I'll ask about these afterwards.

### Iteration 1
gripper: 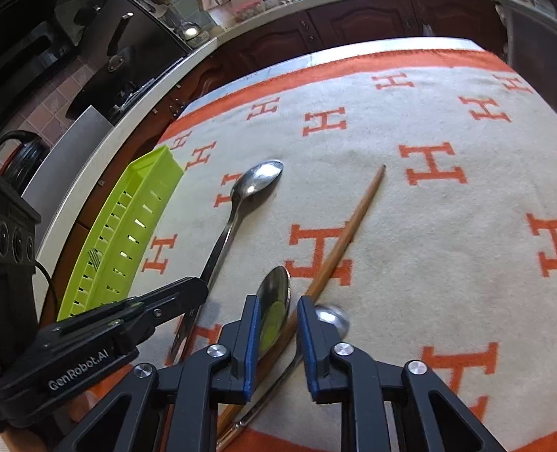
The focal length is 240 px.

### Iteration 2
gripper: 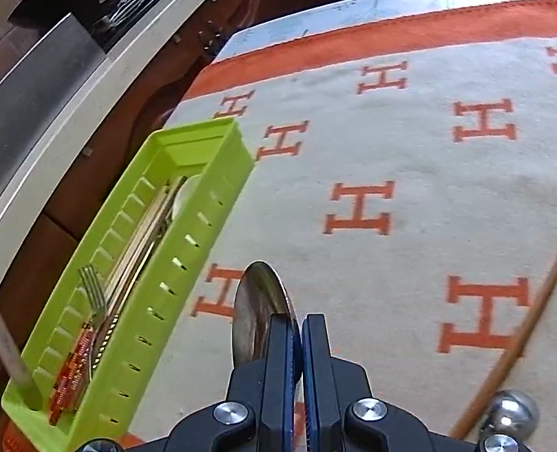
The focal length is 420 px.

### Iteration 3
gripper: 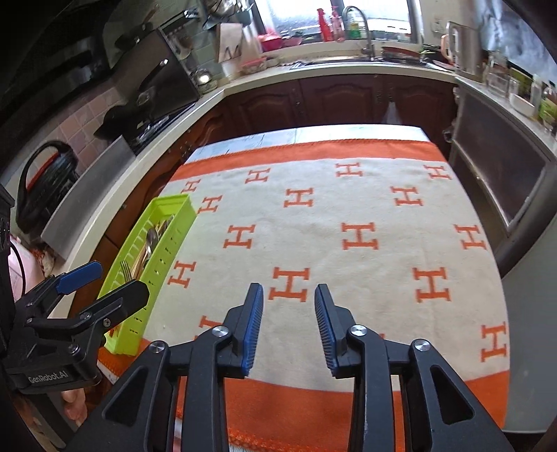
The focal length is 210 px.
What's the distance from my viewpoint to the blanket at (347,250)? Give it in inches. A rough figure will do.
roughly 10 inches

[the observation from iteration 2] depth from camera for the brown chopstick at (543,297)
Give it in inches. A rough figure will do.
roughly 7 inches

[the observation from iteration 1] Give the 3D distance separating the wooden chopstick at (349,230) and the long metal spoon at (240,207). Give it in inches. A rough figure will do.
roughly 4 inches

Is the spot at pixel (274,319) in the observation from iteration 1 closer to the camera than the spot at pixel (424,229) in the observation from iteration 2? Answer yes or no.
yes

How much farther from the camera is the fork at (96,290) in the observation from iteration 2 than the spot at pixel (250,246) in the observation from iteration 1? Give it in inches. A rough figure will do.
6 inches

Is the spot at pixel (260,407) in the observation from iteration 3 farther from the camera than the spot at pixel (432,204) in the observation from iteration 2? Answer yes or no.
no

